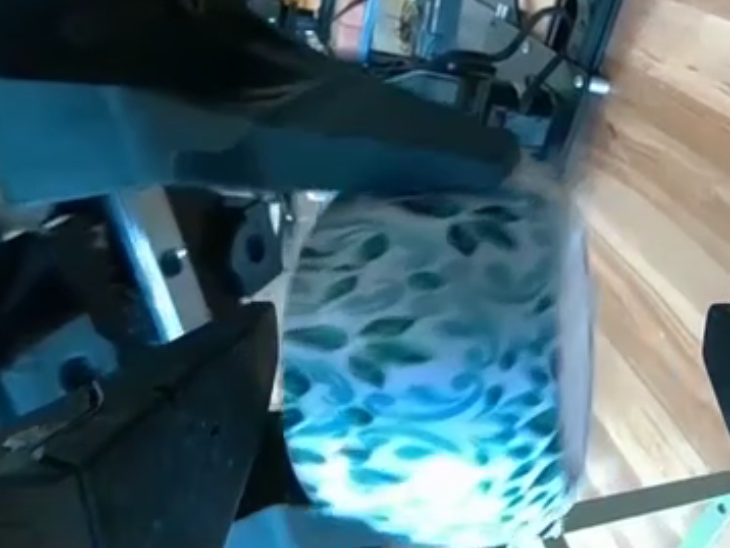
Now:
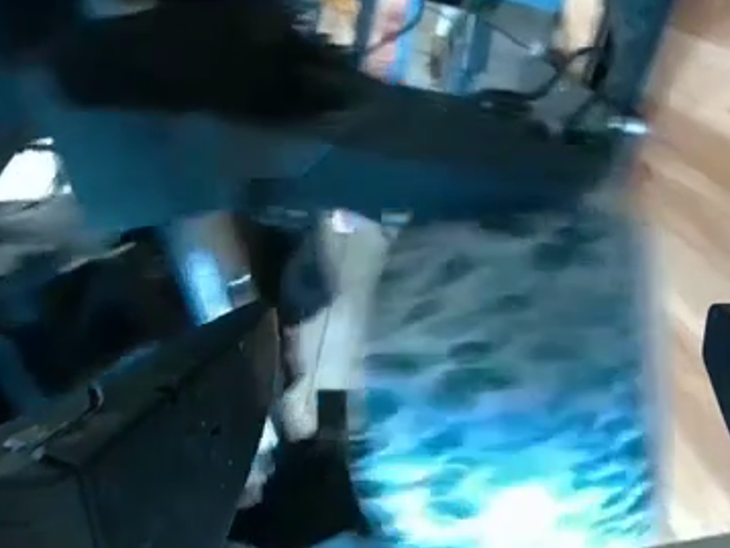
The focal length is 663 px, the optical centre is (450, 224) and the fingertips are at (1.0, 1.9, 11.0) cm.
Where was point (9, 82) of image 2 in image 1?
out of view
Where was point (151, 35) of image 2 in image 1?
[82, 5]
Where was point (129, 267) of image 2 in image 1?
[67, 238]
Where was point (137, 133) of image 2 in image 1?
[63, 100]
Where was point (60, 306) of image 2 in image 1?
out of view
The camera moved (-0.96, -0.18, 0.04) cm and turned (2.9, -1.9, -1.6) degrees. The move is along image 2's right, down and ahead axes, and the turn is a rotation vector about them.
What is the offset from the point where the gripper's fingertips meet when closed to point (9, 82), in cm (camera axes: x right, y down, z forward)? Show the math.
Same point in image 1: out of view, so can't triangulate
Depth by eye ~ 9.7 cm
Right of the camera = (x - centre x) * depth / focal length = (9 - 450) * 9.7 / 663 = -6.5 cm
Down from the camera = (y - centre y) * depth / focal length = (82 - 224) * 9.7 / 663 = -2.1 cm
Offset = (right, down, depth) - fingertips = (-6.5, -2.1, 9.7) - (1.0, 1.9, 11.0) = (-7.5, -4.0, -1.3) cm
Is that point where the fingertips would close? no
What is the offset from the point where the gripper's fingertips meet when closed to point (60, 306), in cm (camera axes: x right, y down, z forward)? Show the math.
Same point in image 1: out of view, so can't triangulate
Depth by eye ~ 12.3 cm
Right of the camera = (x - centre x) * depth / focal length = (60 - 450) * 12.3 / 663 = -7.2 cm
Down from the camera = (y - centre y) * depth / focal length = (306 - 224) * 12.3 / 663 = 1.5 cm
Offset = (right, down, depth) - fingertips = (-7.2, 1.5, 12.3) - (1.0, 1.9, 11.0) = (-8.2, -0.4, 1.3) cm
Is that point where the fingertips would close? no
